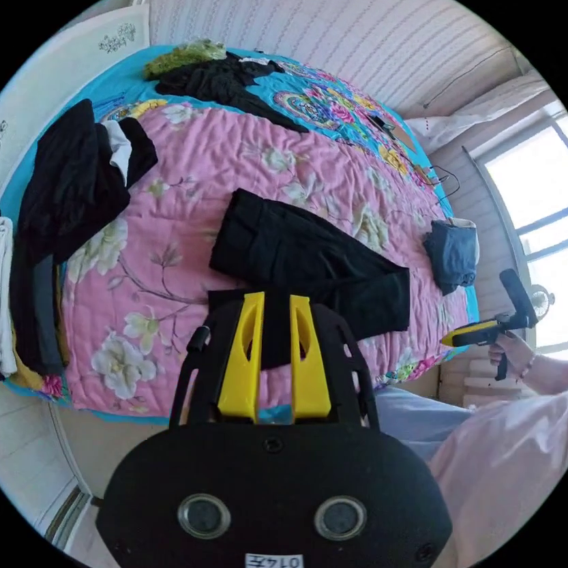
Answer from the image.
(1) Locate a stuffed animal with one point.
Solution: I can't find the stuffed animal in this picture.
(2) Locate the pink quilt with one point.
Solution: (x=176, y=165)
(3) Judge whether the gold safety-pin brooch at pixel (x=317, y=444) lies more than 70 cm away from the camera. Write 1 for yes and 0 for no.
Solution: This photo doesn't show any gold safety-pin brooch.
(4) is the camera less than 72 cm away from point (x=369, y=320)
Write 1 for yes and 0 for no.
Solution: 1
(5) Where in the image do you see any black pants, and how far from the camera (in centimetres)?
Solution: (x=306, y=260), 47.5 cm
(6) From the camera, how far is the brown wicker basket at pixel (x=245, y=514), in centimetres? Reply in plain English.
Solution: I don't see any brown wicker basket in this image.
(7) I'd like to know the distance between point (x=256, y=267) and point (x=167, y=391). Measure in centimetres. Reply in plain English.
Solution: The distance is about 33.0 cm.
